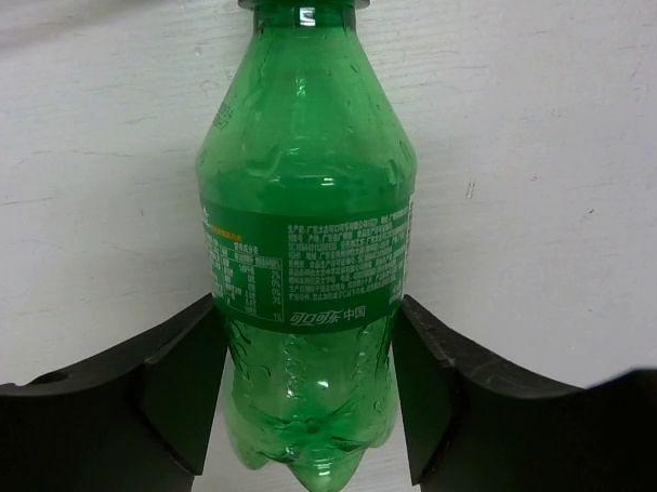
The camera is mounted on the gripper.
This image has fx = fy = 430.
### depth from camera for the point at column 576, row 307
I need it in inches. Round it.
7 inches

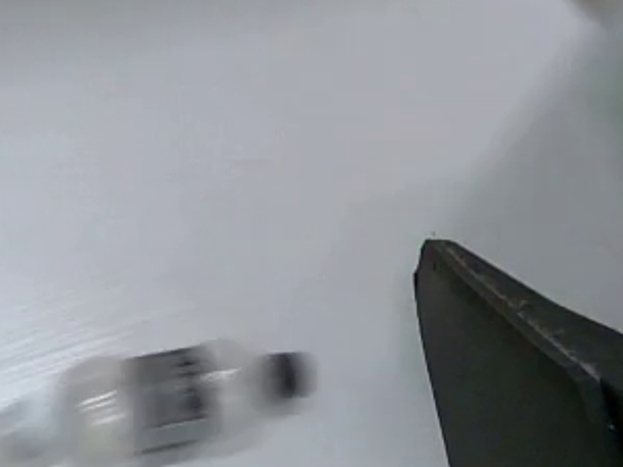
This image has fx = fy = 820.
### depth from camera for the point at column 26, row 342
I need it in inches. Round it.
21 inches

